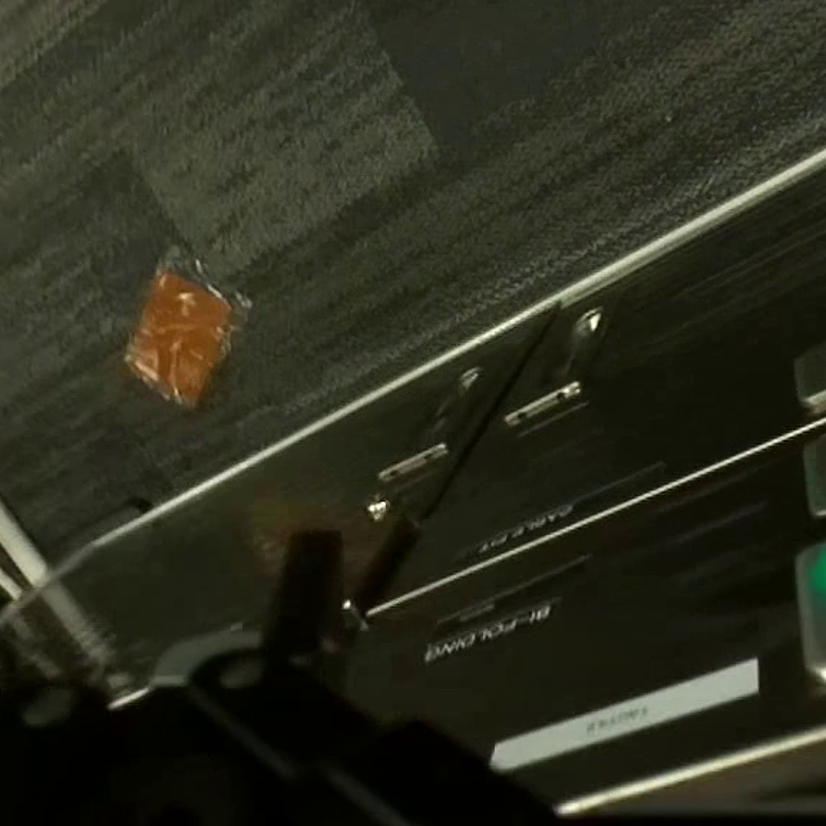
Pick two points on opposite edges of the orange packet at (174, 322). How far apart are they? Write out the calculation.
True span ≈ 11.1 cm
Opposite edges: (141, 306), (229, 351)
Apparent span = √((229 - 141)² + (351 - 306)²) = 99 px
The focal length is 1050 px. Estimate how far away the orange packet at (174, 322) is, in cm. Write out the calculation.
Depth = focal length · true span / apparent span = 1050 · 11.1 / 99 = 117.7 cm
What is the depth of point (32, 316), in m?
1.216
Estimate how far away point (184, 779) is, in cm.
11.1
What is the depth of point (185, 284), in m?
1.148
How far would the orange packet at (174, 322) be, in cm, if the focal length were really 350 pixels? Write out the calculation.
Depth = focal length · true span / apparent span = 350 · 11.1 / 99 = 39.2 cm
